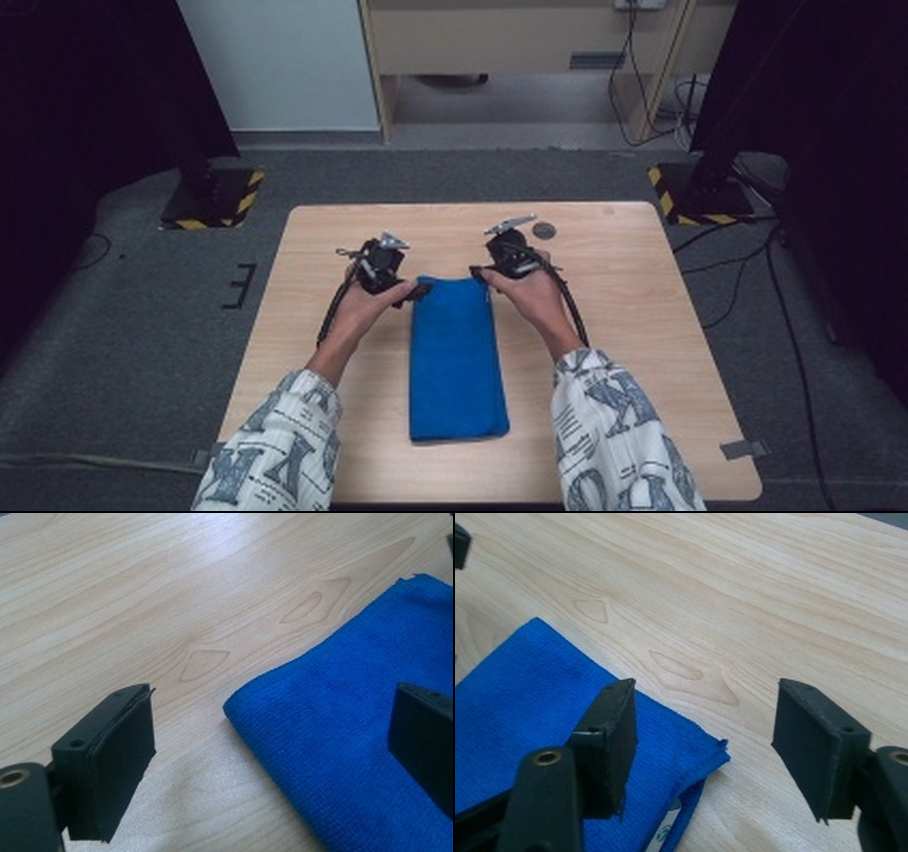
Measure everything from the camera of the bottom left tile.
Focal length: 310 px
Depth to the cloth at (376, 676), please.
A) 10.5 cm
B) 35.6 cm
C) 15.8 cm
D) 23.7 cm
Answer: C
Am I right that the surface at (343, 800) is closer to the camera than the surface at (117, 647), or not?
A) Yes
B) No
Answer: A
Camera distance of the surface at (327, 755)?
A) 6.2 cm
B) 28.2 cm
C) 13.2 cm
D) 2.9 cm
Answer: C
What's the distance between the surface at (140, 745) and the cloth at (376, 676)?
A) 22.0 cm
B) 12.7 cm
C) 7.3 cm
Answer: B
